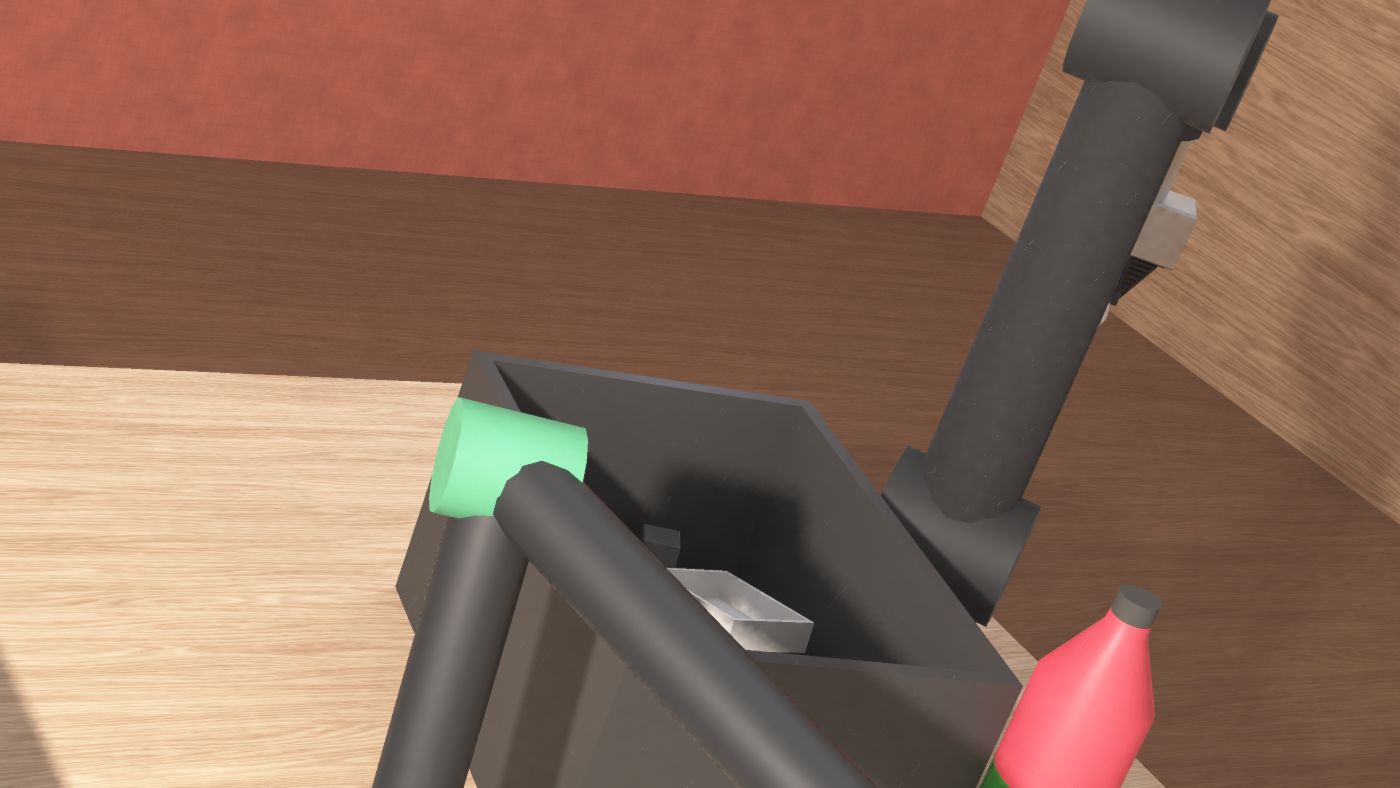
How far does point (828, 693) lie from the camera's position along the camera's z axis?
1558 millimetres

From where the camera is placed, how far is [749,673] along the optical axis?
1.236 m

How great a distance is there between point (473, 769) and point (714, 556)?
35.6 centimetres

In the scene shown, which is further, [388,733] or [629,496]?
[629,496]

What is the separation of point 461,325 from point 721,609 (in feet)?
6.985

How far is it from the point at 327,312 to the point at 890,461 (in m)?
0.988

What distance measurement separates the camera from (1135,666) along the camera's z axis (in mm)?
1584

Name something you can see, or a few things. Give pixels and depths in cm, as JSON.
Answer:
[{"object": "tray", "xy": [747, 604], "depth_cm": 185.8}]

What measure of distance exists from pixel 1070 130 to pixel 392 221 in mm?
2627

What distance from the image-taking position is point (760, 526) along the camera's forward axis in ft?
6.426

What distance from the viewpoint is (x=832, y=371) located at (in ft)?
14.079

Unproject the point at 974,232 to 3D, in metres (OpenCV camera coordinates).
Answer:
(0.625, -0.368, 5.328)

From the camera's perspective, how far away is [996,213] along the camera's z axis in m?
5.416

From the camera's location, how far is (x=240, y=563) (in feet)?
6.050

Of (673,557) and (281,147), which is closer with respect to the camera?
(673,557)

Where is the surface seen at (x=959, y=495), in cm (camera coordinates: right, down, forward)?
(20.3, 7.9, 182.9)

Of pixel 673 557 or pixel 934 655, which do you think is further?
pixel 673 557

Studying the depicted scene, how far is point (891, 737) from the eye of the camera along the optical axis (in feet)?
5.243
